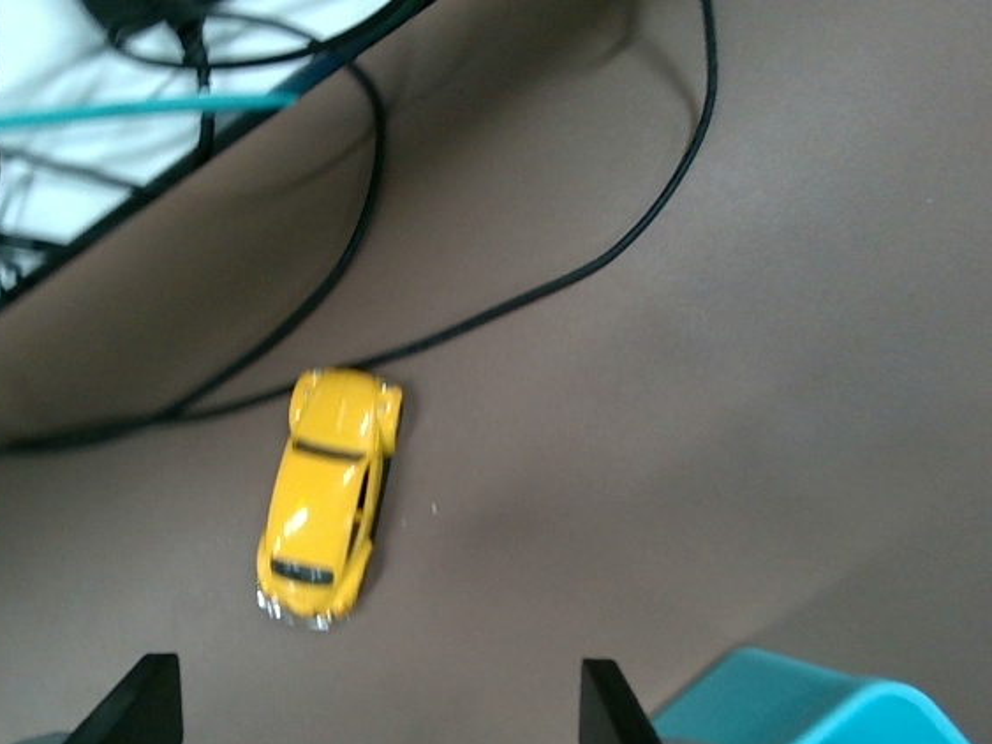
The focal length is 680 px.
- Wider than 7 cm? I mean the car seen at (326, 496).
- no
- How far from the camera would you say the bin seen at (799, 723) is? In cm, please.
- roughly 21.1 cm
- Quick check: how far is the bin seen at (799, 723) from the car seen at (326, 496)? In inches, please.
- roughly 7.3 in
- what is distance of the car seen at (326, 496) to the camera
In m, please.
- roughly 0.283 m
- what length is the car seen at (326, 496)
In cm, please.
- roughly 11.0 cm
